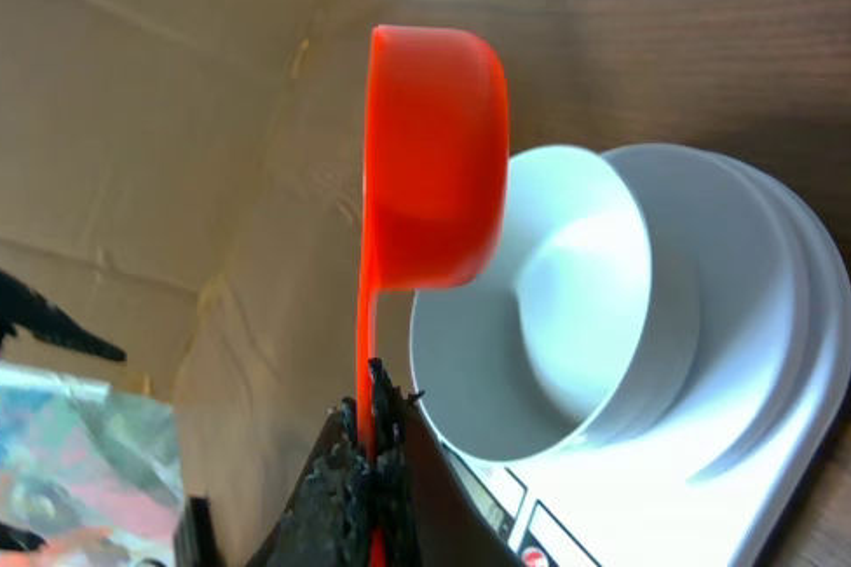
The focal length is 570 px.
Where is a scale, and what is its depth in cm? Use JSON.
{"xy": [672, 498], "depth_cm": 19.6}
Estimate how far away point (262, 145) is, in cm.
95.9
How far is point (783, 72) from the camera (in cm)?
23.2
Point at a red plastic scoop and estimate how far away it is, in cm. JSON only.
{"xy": [436, 136], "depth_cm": 9.7}
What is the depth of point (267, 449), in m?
0.57
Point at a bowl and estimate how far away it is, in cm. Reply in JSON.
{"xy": [551, 346], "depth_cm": 24.1}
